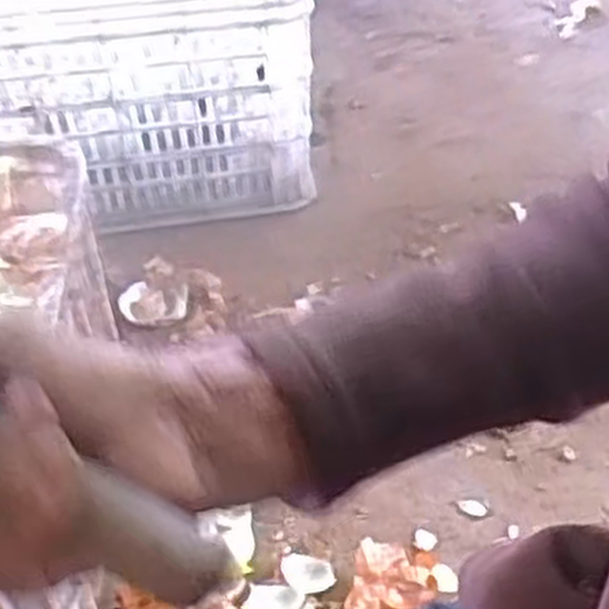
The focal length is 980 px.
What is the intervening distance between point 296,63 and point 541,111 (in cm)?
40.4

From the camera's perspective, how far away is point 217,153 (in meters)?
1.145

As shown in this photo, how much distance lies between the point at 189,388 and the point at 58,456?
0.048 metres

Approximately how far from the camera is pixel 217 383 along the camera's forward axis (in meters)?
0.303

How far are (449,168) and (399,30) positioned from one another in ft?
1.062

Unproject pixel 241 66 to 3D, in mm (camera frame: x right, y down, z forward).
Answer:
(-63, -243, 1077)

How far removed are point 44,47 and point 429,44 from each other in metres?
0.620

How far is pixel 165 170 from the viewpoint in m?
1.145

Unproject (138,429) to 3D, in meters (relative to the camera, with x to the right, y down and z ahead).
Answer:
(-0.047, 0.036, 0.282)

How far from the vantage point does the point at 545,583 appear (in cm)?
35.6

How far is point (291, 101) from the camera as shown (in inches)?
44.10

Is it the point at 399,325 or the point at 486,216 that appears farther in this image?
the point at 486,216

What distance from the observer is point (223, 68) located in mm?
1078

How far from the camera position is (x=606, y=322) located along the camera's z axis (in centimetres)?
34.3

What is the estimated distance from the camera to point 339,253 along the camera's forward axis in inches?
45.51

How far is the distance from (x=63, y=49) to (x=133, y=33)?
0.235 feet

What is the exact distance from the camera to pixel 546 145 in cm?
127.8

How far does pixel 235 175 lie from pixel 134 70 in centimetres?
15.6

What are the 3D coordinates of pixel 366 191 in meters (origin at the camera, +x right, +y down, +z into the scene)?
(0.078, -0.133, 1.220)

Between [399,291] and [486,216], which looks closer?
[399,291]
